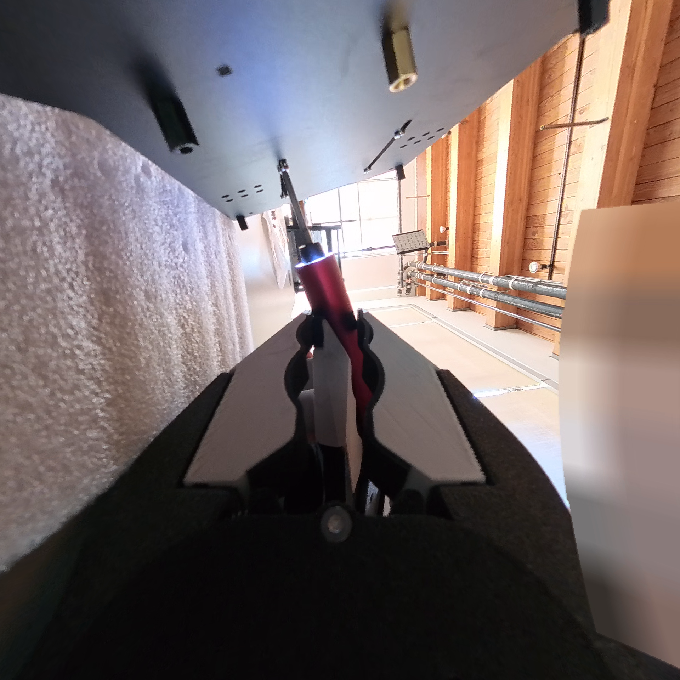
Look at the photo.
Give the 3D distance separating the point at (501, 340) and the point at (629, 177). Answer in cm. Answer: 187.6 cm
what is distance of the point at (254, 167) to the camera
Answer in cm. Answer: 11.7 cm
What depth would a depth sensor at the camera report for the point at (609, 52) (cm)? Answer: 214.5 cm
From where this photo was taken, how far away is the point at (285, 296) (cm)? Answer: 47.6 cm
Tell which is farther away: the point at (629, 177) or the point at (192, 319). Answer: the point at (629, 177)
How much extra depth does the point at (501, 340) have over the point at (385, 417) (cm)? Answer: 352.0 cm
